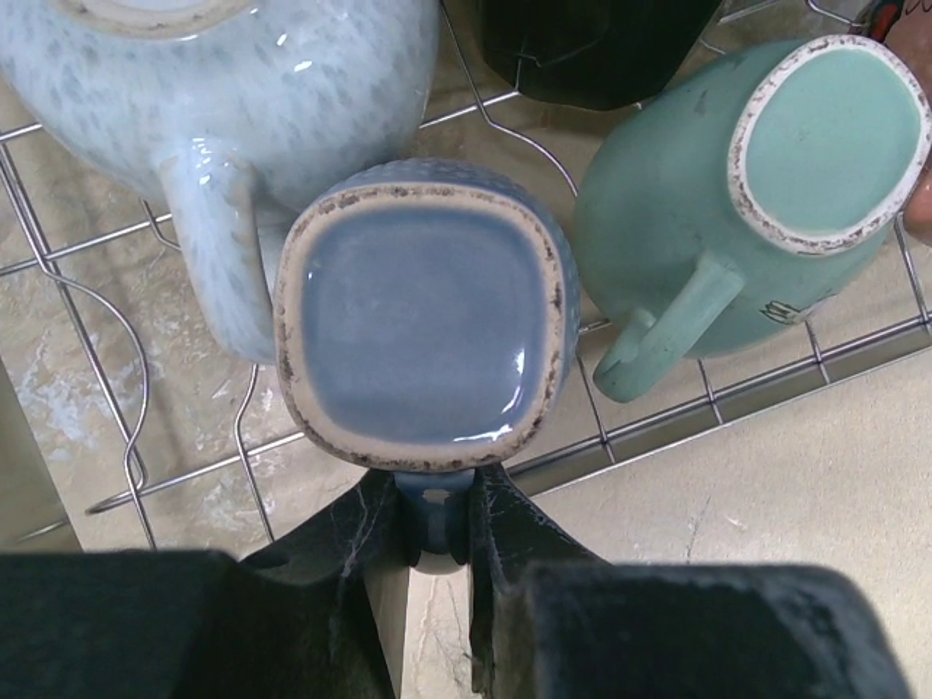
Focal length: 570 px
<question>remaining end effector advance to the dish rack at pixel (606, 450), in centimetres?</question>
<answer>4.3 centimetres</answer>
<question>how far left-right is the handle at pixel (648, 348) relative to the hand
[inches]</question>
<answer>2.0 inches to the right</answer>
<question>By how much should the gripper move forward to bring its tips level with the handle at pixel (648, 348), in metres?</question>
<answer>0.012 metres</answer>
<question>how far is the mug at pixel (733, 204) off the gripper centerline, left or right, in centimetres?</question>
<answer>6.4 centimetres to the right</answer>
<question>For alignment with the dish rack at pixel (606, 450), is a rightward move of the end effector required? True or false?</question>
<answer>true</answer>
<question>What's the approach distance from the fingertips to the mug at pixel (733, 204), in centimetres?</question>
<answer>2.3 centimetres</answer>
